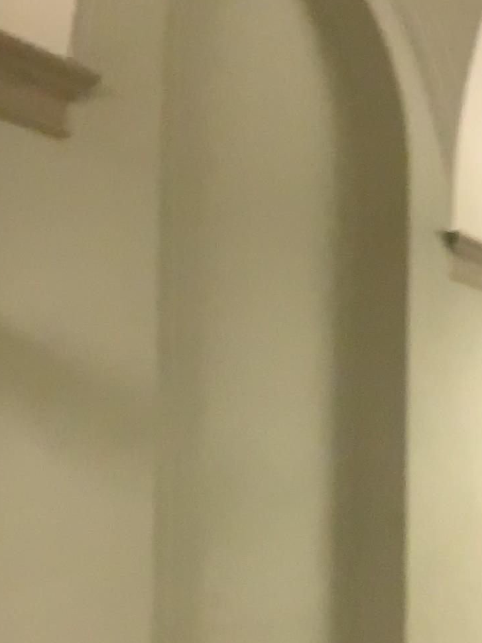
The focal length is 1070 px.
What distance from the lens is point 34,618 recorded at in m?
3.61

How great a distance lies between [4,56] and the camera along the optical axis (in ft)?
12.2

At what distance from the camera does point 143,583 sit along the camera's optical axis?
4024mm

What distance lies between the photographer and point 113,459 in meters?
3.97

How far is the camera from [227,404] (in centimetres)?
486

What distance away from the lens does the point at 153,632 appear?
437cm

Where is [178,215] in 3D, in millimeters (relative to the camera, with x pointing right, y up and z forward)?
(-270, 458, 4805)

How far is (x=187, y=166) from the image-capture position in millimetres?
4864

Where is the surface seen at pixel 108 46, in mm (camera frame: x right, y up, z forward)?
(-480, 1004, 4137)

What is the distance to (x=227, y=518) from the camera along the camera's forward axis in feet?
15.7

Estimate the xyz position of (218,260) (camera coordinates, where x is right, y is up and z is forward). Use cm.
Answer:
(-10, 27, 490)

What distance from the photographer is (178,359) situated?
4710mm
